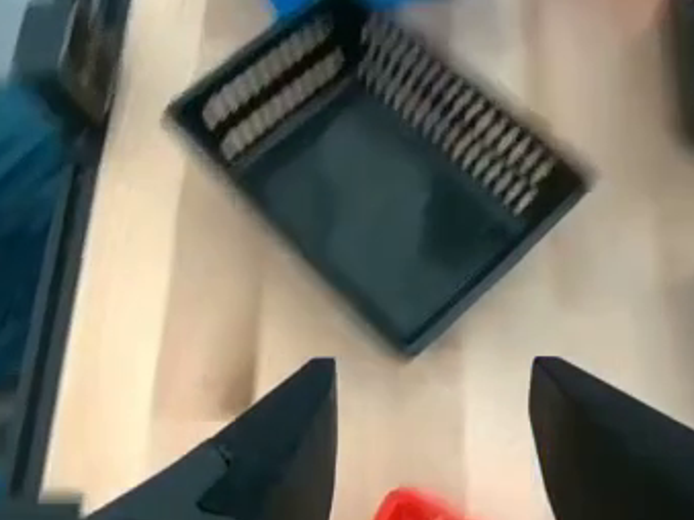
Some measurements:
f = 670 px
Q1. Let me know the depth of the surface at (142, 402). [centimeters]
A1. That's 30.3 cm.

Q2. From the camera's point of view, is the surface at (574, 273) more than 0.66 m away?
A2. no

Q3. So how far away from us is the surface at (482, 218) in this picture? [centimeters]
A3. Around 31.9 cm.

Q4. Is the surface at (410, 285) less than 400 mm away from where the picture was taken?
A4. yes

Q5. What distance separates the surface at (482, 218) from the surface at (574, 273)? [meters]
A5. It's about 0.050 m.

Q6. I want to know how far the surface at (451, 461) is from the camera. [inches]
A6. The surface at (451, 461) sits about 11.1 in away.

